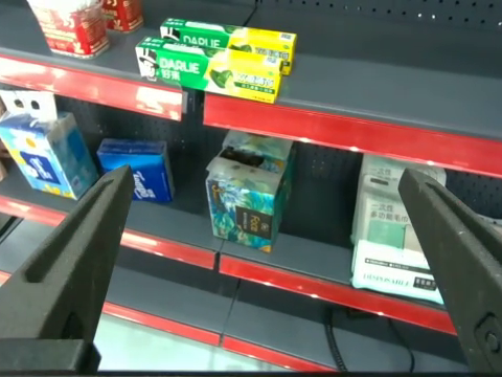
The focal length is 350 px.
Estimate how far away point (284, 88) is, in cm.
43.6
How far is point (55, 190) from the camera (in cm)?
77.4
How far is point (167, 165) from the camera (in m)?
0.749
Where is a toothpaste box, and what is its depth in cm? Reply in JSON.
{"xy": [45, 142], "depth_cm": 67.2}
